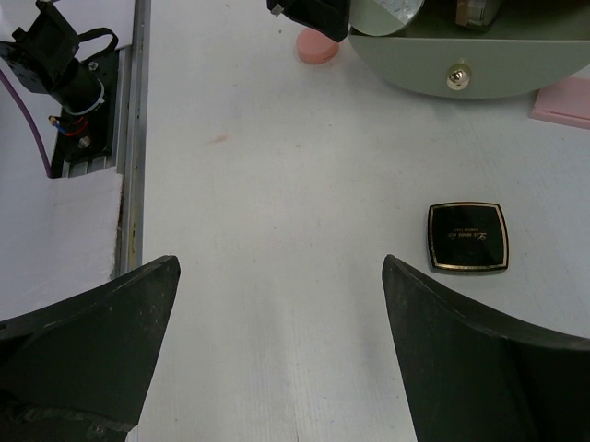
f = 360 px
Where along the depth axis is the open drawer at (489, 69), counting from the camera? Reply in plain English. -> The camera is separated from the open drawer at (489, 69) by 0.332 metres.
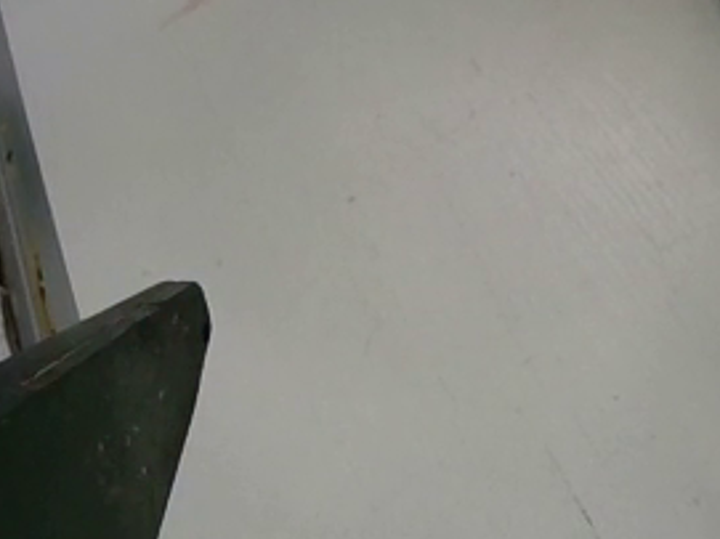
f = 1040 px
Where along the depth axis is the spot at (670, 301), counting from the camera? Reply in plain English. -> The camera is separated from the spot at (670, 301) by 0.361 metres.
